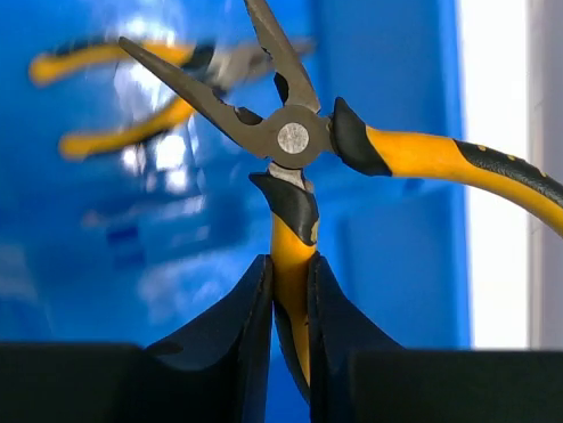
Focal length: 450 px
[request] Find the distance between the spot at pixel x=42, y=374 and the camera. Answer in a sentence.
[reply] The scene depth at the spot at pixel x=42, y=374 is 3.3 cm.
[request] What's the depth to the spot at pixel x=163, y=263? Answer in a sentence.
[reply] In camera coordinates, the spot at pixel x=163, y=263 has a depth of 28.3 cm.
[request] Depth to the spot at pixel x=358, y=325, please. Answer in a sentence.
[reply] Looking through the camera, the spot at pixel x=358, y=325 is about 8.7 cm away.
[request] What distance separates the spot at pixel x=19, y=21 from the camera? Answer in a sentence.
[reply] The spot at pixel x=19, y=21 appears at a camera distance of 23.2 cm.
[request] Find the depth of the spot at pixel x=318, y=323. Answer in a sentence.
[reply] From where the picture was taken, the spot at pixel x=318, y=323 is about 8.9 cm away.
[request] depth of the spot at pixel x=242, y=47
Answer in a sentence.
[reply] The scene depth at the spot at pixel x=242, y=47 is 27.4 cm.
